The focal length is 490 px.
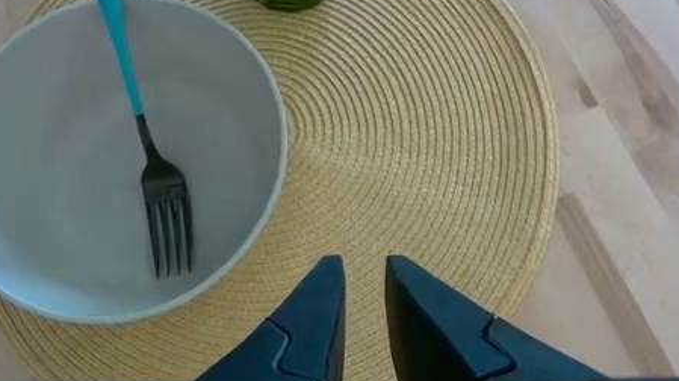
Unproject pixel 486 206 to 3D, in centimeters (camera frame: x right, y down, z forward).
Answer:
(8.9, 1.0, 30.1)

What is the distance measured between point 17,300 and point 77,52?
0.137 m

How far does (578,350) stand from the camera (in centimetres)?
28.3

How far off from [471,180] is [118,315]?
0.210 metres

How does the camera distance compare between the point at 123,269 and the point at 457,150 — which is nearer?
the point at 123,269

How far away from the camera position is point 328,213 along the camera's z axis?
0.977 feet

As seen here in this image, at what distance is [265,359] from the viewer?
6.3 centimetres

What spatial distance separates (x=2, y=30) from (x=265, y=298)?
25.5 cm

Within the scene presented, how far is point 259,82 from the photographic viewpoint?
257 millimetres

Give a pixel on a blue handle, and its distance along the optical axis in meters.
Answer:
[133,96], 0.268 meters

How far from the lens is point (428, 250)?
294 mm

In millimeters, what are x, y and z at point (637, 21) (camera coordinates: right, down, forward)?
(201, -114, 337)

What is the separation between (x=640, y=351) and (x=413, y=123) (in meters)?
0.187

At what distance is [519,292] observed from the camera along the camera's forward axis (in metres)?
0.289

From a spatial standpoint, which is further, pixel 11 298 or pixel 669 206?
pixel 669 206

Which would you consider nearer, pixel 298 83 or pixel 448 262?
pixel 448 262

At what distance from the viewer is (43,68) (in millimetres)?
267

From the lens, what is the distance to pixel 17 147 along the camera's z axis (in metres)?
0.273
